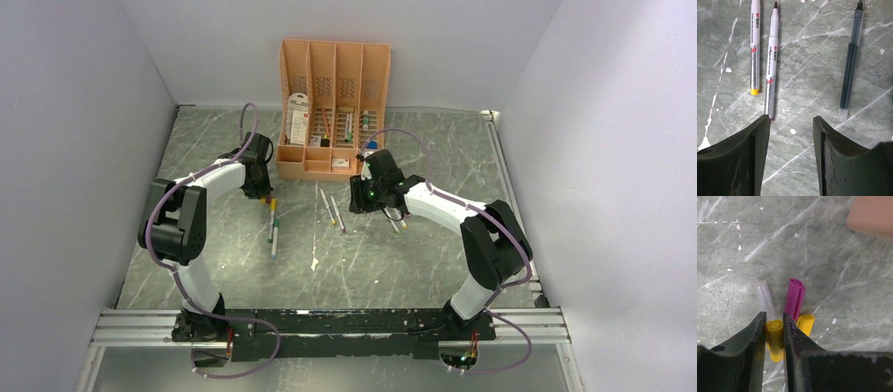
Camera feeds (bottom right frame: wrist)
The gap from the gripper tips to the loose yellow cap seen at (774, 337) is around 1.1 inches.
